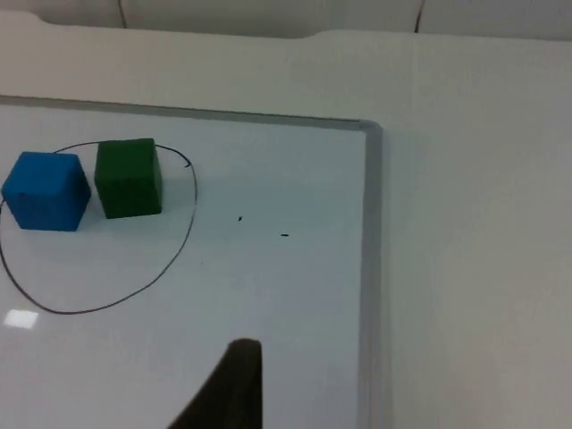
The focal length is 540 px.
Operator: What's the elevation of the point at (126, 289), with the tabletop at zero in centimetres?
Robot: 0.0
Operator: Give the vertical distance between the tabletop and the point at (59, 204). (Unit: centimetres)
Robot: 3.9
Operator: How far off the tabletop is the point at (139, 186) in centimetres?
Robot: 4.4
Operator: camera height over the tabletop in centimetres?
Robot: 36.8
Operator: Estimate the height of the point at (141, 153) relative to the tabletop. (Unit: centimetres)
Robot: 5.7
